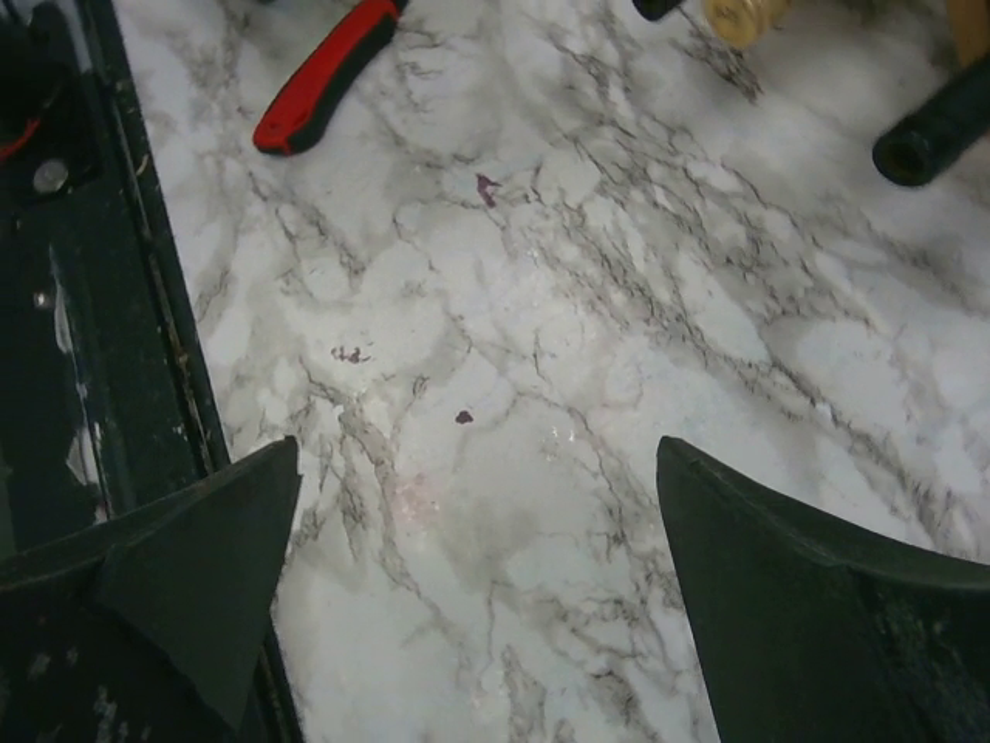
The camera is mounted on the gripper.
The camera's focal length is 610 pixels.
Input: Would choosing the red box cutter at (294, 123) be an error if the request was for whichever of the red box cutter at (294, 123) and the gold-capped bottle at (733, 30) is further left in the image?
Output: no
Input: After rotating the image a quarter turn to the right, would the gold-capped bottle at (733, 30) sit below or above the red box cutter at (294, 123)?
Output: below
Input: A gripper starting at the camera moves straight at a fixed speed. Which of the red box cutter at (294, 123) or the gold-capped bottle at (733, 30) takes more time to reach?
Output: the red box cutter
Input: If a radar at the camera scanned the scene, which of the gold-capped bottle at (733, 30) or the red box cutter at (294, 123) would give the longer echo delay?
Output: the red box cutter
